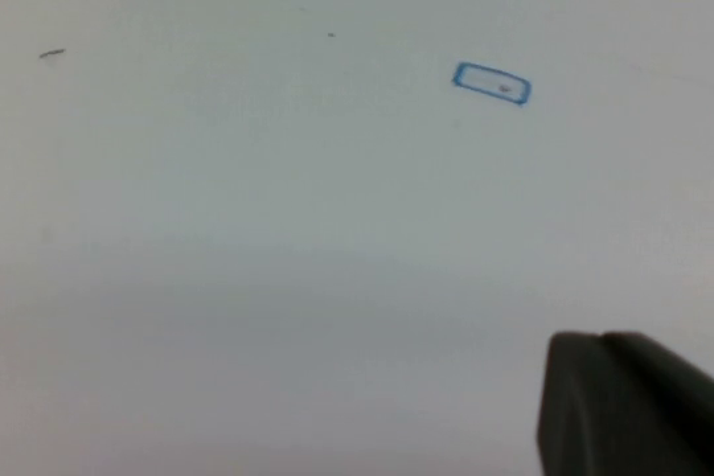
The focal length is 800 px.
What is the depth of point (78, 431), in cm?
25.7
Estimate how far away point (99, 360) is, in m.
0.28
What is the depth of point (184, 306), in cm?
29.6
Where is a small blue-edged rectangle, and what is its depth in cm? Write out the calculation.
Location: (492, 82)
Edges: (456, 71), (529, 93)
Span in the image = √((529 − 456)² + (93 − 71)²) = 76 px
Actual span ≈ 3.9 cm
Distance = focal length × actual span ÷ span in the image = 800 × 3.9 ÷ 76 = 41.1 cm
